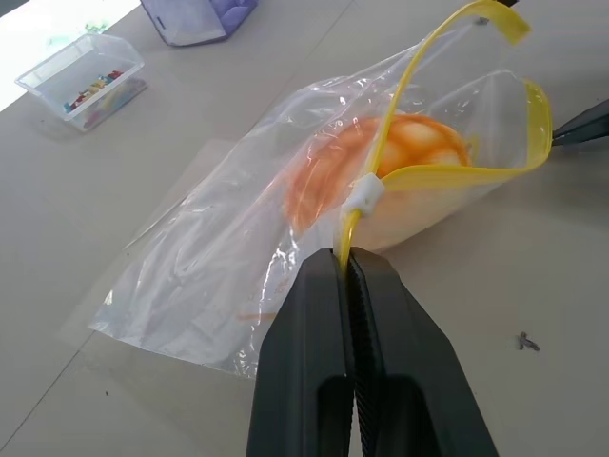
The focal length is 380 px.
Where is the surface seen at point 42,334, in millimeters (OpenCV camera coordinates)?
(-158, 60, 224)

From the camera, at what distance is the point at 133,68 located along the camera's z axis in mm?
385

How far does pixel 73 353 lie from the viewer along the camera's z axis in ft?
0.684

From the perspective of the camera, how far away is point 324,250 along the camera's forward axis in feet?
0.300

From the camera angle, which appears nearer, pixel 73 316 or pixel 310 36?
pixel 73 316

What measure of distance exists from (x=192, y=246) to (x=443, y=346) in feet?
0.610

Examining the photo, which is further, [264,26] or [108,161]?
[264,26]

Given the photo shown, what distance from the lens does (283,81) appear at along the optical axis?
32.2 centimetres

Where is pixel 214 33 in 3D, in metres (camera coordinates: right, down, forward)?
(-0.100, -0.223, 0.412)

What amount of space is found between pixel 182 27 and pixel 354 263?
44.2cm

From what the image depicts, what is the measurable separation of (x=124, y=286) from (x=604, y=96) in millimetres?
296

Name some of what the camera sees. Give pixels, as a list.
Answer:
- yellow zip strip [458, 176]
- clear plastic bag [219, 257]

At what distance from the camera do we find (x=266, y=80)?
33.3 centimetres

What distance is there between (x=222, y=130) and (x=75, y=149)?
16.9 cm

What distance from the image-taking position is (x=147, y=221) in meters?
0.259

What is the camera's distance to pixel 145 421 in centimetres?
17.1

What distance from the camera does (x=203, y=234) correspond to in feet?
0.748

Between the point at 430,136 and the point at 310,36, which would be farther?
the point at 310,36
